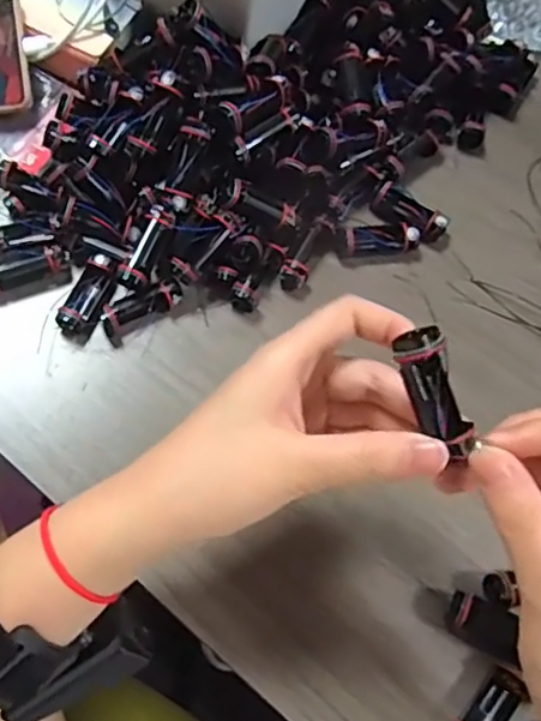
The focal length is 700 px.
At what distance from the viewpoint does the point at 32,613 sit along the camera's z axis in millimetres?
268

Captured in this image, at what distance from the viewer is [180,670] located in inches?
38.59

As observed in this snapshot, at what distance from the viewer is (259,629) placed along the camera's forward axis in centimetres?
34.2

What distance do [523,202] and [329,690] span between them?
0.315 metres

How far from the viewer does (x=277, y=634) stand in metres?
0.344

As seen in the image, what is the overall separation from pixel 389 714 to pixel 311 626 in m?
0.052

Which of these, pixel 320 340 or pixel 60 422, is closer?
pixel 320 340

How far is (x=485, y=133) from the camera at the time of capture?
1.569 feet

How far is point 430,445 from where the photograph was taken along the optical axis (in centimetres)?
25.6

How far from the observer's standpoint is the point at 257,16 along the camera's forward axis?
420 millimetres

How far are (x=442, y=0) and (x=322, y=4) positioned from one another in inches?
3.09

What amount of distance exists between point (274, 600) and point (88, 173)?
253 millimetres

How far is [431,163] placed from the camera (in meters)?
0.466

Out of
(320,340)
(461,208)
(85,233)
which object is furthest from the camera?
(461,208)

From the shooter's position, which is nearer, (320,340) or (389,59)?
(320,340)

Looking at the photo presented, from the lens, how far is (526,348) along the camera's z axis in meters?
0.424

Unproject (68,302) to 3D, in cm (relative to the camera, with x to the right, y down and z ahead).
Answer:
(-11.7, -3.3, 38.8)

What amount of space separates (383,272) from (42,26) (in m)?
0.269

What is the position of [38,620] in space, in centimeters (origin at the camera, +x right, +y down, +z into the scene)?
(-9.3, 10.3, 27.0)

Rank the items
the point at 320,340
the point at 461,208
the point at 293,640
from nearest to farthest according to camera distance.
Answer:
the point at 320,340, the point at 293,640, the point at 461,208

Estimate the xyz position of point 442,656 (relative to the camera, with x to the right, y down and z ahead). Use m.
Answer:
(0.081, 0.143, 0.352)

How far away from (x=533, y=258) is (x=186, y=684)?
0.784 m
